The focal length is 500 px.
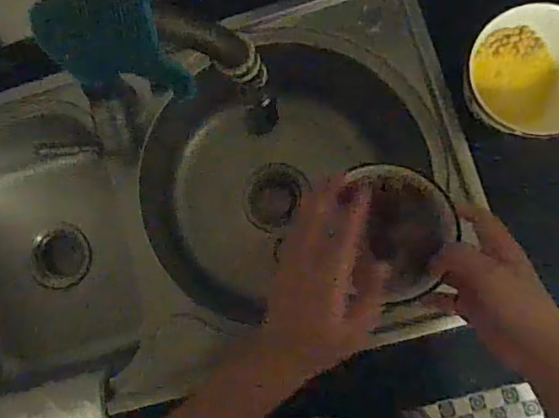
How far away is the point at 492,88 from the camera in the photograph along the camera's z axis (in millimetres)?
605

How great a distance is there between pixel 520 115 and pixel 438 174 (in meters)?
0.108

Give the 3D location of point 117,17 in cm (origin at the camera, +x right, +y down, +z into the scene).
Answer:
(-20.9, -24.8, 61.8)

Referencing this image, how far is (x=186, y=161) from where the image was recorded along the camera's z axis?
77.4 centimetres

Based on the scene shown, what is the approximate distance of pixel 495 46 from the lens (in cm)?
58.8

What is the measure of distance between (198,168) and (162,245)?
0.137m

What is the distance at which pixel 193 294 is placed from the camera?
2.546ft

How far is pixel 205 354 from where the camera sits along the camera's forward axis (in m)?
0.555

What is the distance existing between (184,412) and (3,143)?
0.526 metres

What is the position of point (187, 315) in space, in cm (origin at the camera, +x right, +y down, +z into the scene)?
(-11.2, 12.9, 59.4)

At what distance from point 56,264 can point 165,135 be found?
0.970 feet

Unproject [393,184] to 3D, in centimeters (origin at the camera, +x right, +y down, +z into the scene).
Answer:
(9.3, -2.1, 44.6)

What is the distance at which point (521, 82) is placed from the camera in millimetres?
609

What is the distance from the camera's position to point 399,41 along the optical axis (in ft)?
2.038

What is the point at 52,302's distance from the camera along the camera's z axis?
2.622 ft

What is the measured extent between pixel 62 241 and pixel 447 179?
60.1 cm

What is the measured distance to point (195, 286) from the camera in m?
0.777

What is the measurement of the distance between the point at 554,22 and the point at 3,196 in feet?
2.529
